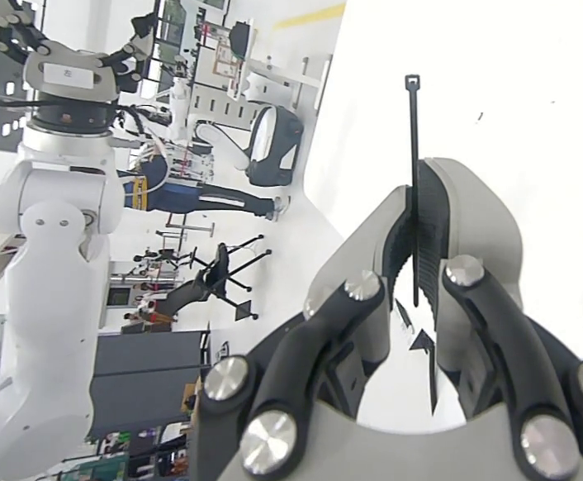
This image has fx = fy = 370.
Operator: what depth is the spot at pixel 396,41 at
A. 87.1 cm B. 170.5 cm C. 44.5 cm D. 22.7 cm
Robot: C.
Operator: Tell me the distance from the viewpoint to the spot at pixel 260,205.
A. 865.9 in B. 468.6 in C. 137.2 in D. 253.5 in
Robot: C.
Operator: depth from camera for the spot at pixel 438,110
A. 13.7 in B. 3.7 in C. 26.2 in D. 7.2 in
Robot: A.
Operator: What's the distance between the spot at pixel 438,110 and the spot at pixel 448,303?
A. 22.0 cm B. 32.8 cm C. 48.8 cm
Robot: B.
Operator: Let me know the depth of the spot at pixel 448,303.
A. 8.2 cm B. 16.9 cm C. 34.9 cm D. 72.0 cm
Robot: A.
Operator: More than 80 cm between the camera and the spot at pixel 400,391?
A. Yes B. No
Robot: A.
